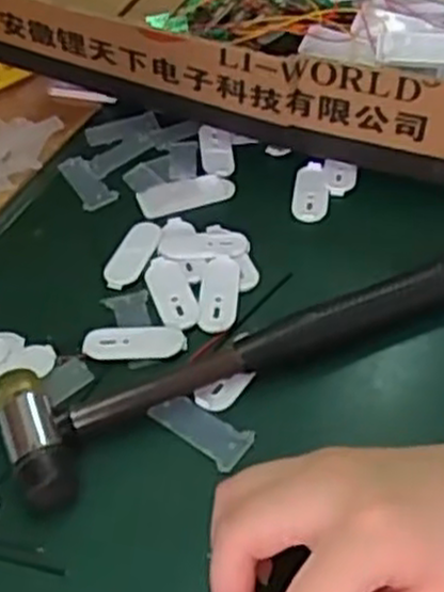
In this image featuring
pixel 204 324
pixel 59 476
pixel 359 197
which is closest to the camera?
pixel 59 476

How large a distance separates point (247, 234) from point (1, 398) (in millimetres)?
168

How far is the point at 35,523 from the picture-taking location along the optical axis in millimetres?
346

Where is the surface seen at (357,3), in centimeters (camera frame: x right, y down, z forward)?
(8.0, -17.2, 46.6)

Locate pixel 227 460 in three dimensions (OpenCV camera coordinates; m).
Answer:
(0.002, 0.070, 0.363)

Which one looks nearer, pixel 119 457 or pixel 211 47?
pixel 119 457

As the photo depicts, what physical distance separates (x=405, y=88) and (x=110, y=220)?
0.595 ft

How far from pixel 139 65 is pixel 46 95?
11.1 cm

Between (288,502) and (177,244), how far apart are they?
0.193m

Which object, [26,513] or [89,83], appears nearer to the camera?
[26,513]

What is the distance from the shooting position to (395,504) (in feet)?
0.918

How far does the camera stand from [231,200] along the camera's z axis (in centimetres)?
48.1

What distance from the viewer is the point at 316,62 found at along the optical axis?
1.411 feet

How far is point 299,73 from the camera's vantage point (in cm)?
43.9

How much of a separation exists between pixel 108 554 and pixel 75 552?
1.3 centimetres

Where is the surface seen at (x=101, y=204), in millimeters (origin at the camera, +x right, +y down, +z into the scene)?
(-72, -55, 481)

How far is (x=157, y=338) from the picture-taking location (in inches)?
15.97

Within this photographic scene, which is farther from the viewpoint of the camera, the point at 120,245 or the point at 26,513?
the point at 120,245

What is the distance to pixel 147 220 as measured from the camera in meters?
0.466

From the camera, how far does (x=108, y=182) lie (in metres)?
0.494

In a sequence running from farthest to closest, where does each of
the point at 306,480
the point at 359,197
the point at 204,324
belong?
the point at 359,197 > the point at 204,324 > the point at 306,480

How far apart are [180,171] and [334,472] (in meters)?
0.243

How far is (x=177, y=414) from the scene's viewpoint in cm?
37.8
